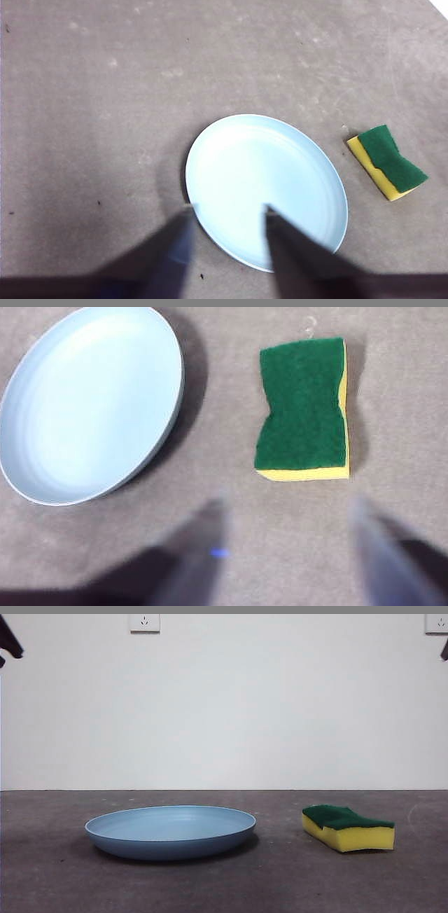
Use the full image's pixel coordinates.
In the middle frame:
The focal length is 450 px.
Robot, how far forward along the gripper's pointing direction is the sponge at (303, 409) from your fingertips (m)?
approx. 0.186 m
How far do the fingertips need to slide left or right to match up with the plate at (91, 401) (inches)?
7.4 in to the left
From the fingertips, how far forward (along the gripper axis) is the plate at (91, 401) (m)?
approx. 0.292 m
